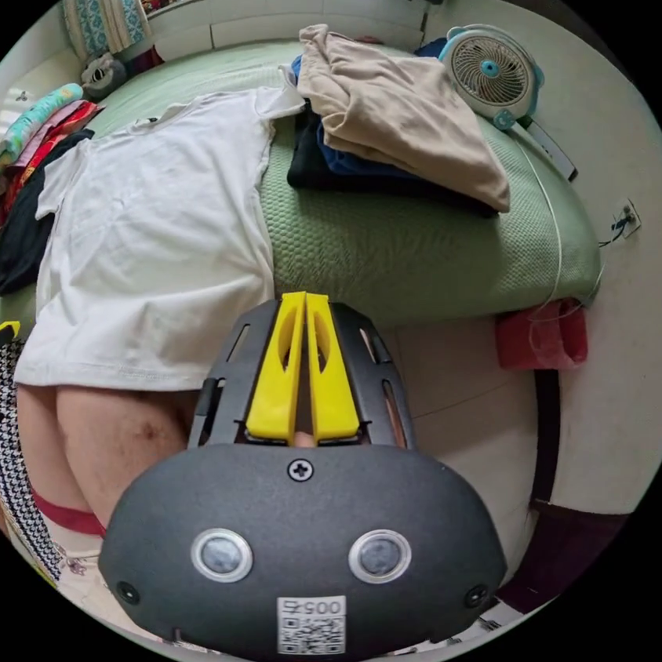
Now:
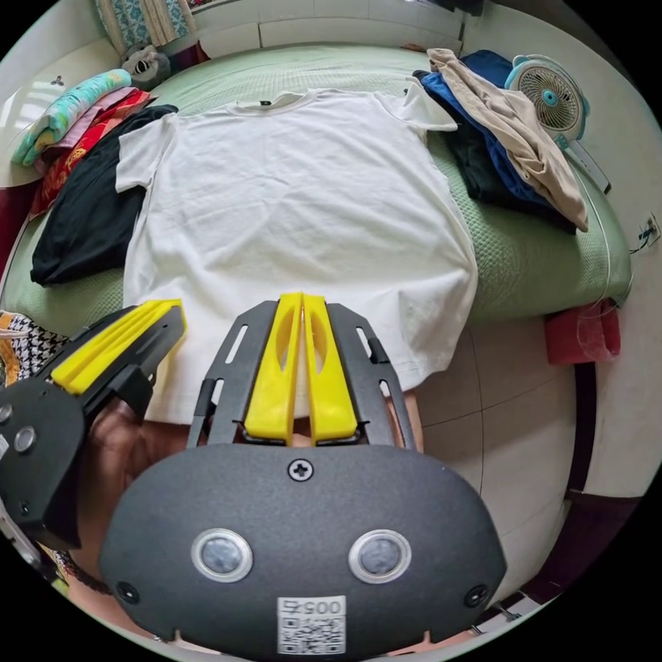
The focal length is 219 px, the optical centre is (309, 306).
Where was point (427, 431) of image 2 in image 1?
hidden
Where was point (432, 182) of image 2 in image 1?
[242, 178]
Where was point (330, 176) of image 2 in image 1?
[156, 193]
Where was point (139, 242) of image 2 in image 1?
[47, 261]
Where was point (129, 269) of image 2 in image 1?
[40, 283]
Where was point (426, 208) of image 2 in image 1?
[222, 210]
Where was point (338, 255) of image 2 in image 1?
[136, 270]
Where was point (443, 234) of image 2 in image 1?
[228, 236]
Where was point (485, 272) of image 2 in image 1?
[291, 275]
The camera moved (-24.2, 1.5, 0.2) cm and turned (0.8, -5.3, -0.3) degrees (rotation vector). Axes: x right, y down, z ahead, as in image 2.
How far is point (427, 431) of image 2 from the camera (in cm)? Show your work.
In image 1: hidden, so can't triangulate
Depth ≈ 63.9 cm
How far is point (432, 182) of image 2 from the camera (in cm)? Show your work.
In image 1: (242, 178)
Lens distortion: too large to triangulate
Depth ≈ 26.6 cm
